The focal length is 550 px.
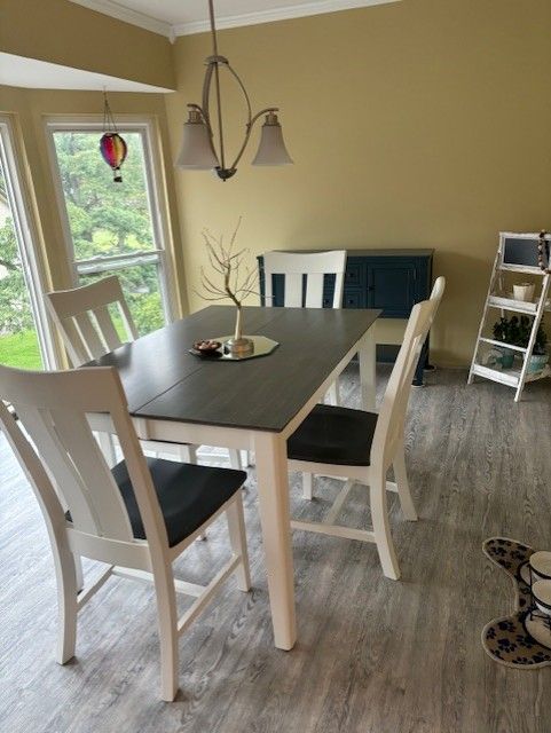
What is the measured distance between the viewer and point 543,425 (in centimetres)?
307

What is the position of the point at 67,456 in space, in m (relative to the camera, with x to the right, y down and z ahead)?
(-0.54, 0.23, 1.43)

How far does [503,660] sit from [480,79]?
3319mm

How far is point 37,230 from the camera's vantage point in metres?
3.48

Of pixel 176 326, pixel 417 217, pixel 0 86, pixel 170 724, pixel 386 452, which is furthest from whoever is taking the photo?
pixel 417 217

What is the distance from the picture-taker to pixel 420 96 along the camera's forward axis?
11.9 feet

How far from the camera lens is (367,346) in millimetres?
2529

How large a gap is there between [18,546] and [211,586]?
1033 millimetres

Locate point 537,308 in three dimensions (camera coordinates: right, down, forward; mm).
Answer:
(1573, -347, 3295)

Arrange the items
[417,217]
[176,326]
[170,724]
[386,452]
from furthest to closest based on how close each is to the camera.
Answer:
[417,217] → [176,326] → [386,452] → [170,724]

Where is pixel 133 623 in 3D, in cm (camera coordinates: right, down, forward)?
(-48, 87, 186)

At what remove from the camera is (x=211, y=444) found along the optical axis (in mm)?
1600

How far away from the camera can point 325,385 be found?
1836 millimetres

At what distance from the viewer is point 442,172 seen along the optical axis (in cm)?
371

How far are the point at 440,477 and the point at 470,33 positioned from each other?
9.01 ft

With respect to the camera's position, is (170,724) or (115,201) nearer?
(170,724)

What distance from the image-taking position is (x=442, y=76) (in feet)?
11.6

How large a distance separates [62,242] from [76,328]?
1.60 metres

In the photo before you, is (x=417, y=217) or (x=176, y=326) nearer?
(x=176, y=326)

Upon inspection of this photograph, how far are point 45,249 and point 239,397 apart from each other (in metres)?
2.44

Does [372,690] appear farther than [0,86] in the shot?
No

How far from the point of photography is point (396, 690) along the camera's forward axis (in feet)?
5.11

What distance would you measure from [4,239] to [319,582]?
2.78m
